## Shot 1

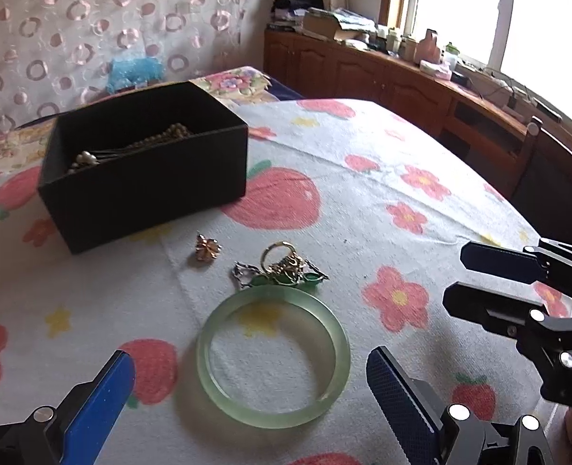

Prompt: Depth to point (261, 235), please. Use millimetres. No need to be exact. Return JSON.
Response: {"result_mm": 184}

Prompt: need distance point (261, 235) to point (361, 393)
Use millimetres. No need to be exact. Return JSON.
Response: {"result_mm": 110}

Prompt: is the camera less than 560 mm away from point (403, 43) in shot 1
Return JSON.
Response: {"result": false}

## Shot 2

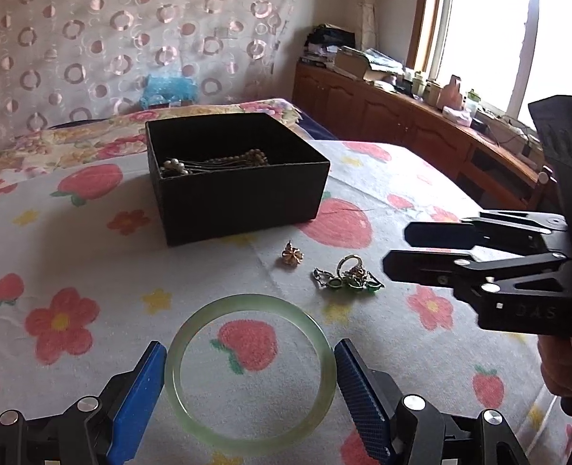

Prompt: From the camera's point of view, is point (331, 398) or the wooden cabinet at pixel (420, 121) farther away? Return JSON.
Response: {"result": "wooden cabinet at pixel (420, 121)"}

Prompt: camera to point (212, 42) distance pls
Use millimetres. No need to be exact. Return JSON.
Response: {"result_mm": 1701}

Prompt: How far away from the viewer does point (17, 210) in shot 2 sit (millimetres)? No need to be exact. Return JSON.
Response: {"result_mm": 206}

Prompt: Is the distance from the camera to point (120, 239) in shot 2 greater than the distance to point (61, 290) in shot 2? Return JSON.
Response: {"result": true}

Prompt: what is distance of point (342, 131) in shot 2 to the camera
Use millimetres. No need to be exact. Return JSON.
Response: {"result_mm": 1855}

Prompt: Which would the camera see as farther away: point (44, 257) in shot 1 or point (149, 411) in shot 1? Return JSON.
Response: {"result": "point (44, 257) in shot 1"}

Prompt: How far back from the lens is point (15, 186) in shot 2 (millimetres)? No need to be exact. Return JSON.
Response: {"result_mm": 238}

